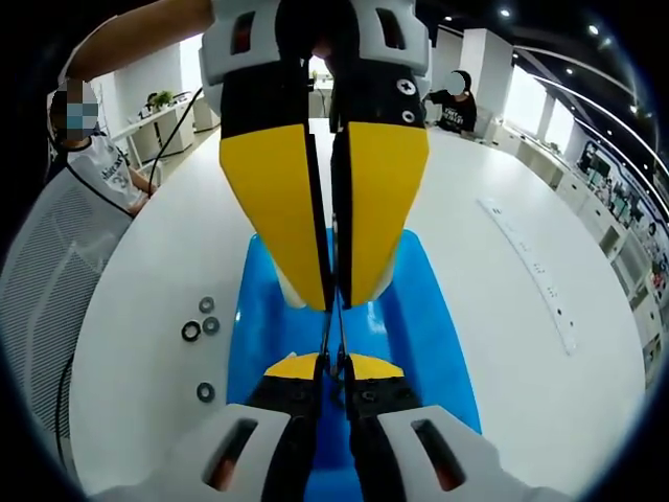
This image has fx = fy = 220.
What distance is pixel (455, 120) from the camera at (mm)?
It's about 1494 mm away.
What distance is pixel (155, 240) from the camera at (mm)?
It's about 211 mm away.
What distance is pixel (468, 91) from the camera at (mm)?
It's about 1233 mm away.
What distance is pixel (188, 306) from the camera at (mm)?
It's about 160 mm away.
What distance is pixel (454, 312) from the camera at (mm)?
It's about 175 mm away.
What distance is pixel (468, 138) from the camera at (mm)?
It's about 1526 mm away.
